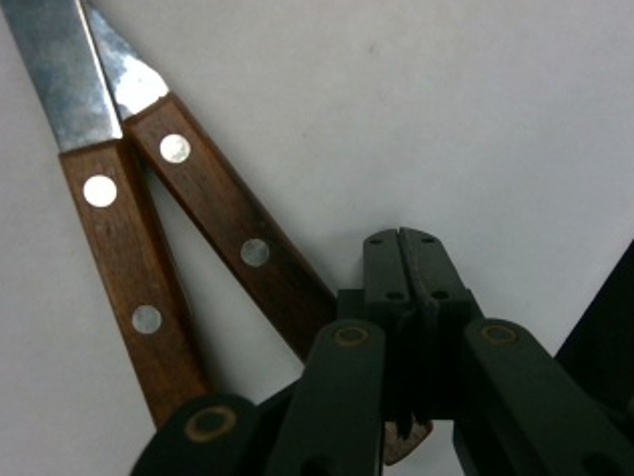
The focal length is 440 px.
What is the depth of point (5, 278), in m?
0.095
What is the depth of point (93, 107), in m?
0.090
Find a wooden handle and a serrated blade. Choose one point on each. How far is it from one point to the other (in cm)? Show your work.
Wooden handle: at (287, 290), depth: about 9.5 cm
Serrated blade: at (45, 17), depth: about 8.8 cm
Offset across the image: about 7.4 cm
Depth offset = 9.5 - 8.8 = 0.7 cm
Distance = sqrt(offset across the image^2 + depth offset^2) = sqrt(7.4^2 + 0.7^2) = 7.4 cm
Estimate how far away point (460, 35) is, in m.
0.108
